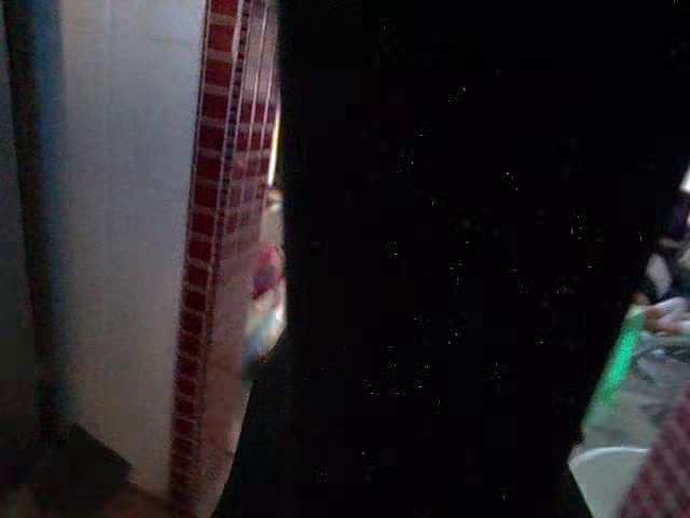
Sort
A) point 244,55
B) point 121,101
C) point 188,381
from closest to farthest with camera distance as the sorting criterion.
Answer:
point 244,55 → point 121,101 → point 188,381

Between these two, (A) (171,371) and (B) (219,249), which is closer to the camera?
(B) (219,249)

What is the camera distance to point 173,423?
2.921ft

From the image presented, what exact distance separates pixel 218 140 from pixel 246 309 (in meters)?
0.354

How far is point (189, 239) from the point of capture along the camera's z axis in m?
0.743

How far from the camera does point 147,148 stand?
0.728m

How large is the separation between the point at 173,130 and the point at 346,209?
732mm

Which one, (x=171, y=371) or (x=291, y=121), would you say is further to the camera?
(x=171, y=371)

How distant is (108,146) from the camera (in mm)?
757

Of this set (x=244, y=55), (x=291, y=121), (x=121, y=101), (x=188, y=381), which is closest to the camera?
(x=291, y=121)

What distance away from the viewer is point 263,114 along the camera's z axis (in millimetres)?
722

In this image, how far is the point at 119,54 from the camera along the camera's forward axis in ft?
2.279

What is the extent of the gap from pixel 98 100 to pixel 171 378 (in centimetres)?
52.1

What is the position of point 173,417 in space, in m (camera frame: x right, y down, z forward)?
(-0.347, 0.322, 0.885)

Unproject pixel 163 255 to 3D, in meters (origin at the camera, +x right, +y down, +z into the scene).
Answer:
(-0.325, -0.002, 0.783)

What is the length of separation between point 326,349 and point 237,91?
2.146 ft

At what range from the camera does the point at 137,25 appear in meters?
0.667

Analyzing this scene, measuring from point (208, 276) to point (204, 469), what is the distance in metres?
0.440

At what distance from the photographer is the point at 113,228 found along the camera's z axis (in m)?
0.808

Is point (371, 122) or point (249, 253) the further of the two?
point (249, 253)

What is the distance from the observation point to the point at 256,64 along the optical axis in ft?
2.154

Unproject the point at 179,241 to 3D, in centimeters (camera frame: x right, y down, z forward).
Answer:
(-28.7, -2.7, 76.1)

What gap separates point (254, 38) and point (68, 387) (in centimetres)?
81.5
